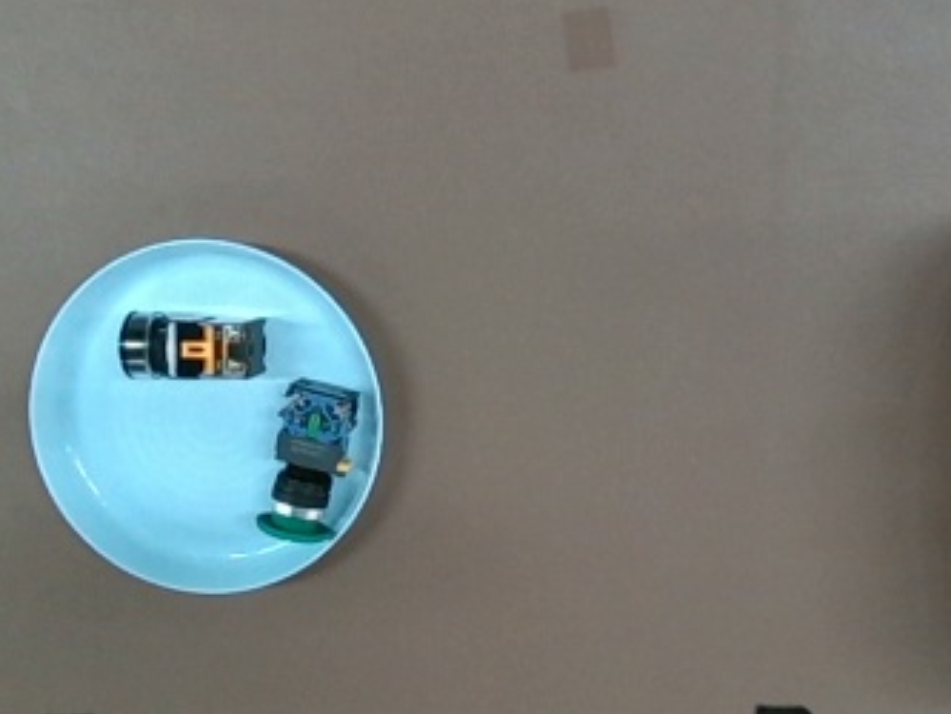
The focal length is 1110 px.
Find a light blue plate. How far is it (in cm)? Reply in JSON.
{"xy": [161, 466], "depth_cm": 59.2}
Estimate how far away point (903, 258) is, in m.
0.556
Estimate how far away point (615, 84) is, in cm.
55.6
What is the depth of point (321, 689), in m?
0.600
